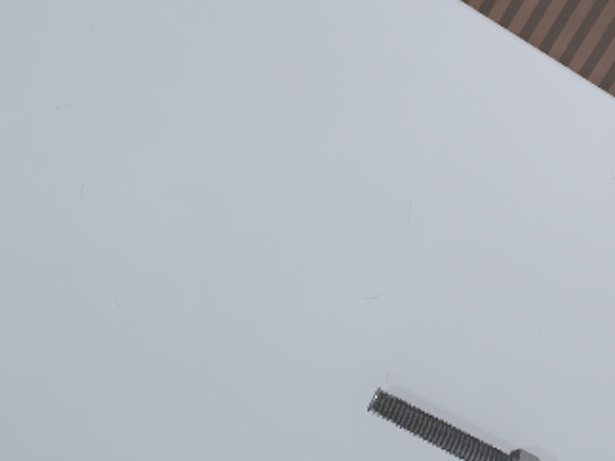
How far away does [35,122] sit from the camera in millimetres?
281

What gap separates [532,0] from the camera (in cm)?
90.3

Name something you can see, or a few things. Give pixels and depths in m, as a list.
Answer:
- bolt (465,444): 0.226 m

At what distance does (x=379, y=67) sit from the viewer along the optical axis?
249 mm

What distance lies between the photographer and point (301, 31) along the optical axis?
0.840 ft

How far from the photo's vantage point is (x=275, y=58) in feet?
0.847

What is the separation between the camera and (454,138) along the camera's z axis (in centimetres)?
24.1

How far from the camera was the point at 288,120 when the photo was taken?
0.257 metres
